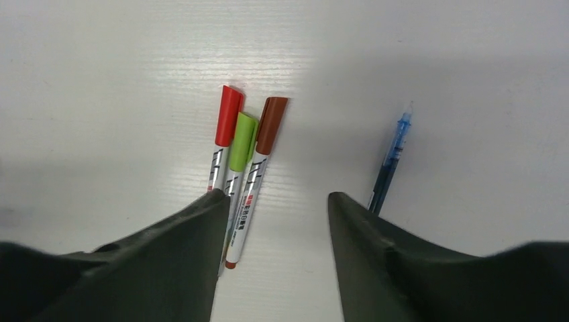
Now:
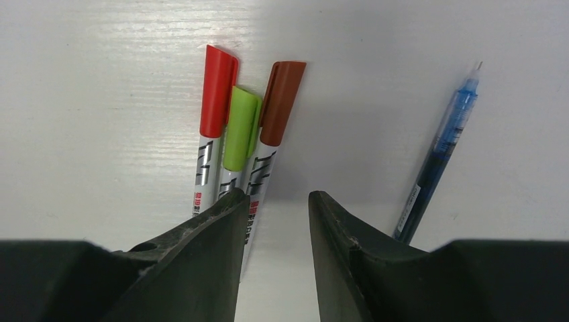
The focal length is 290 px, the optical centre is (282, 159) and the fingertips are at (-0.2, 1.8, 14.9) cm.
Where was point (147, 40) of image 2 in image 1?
[186, 81]
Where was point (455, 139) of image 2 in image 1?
[397, 156]
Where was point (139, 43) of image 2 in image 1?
[181, 82]
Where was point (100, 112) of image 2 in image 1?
[151, 126]
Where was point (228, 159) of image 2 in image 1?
[233, 163]
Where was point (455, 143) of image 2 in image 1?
[398, 159]
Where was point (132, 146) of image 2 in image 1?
[168, 150]
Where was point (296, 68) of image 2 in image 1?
[281, 102]
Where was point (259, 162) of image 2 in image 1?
[254, 166]
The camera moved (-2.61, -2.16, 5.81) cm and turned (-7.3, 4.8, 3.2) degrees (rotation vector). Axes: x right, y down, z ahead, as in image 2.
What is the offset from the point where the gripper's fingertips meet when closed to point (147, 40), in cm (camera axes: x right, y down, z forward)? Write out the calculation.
Match in image 1: (186, 81)
Lens distortion: small
With the camera's turn undone = (186, 81) rotated by (7.3, -4.8, -3.2) degrees = (148, 43)
Parallax in y = 43 - 40 = 3 px, too small to triangulate
Estimated depth: about 13.3 cm
Right of the camera = (x - centre x) * depth / focal length = (147 - 282) * 13.3 / 290 = -6.2 cm
Down from the camera = (y - centre y) * depth / focal length = (40 - 159) * 13.3 / 290 = -5.5 cm
From the fingertips = (right, down, depth) - fingertips = (-6.2, -5.5, 13.3) - (-0.2, 1.8, 14.9) = (-6.0, -7.3, -1.6) cm
Between the fingers? no
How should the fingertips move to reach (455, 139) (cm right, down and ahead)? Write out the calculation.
Match in image 1: (397, 156)
Lens distortion: small
With the camera's turn undone = (397, 156) rotated by (7.3, -4.8, -3.2) degrees = (369, 114)
Parallax in x = 369 - 455 = -86 px
Pixels from centre = 369 - 282 = 87 px
Depth = (focal length * move right - pixels from centre * move ahead) / parallax = (290 * (-2.61) - 87 * 5.81) / (-86) = (-756.9 - 505.47) / (-86) = -1262.37 / (-86) = 14.7 cm
Right of the camera = (x - centre x) * depth / focal length = (455 - 282) * 14.7 / 290 = 8.8 cm
Down from the camera = (y - centre y) * depth / focal length = (139 - 159) * 14.7 / 290 = -1.0 cm
From the fingertips = (right, down, depth) - fingertips = (8.8, -1.0, 14.7) - (-0.2, 1.8, 14.9) = (9.0, -2.8, -0.2) cm
Between the fingers? no
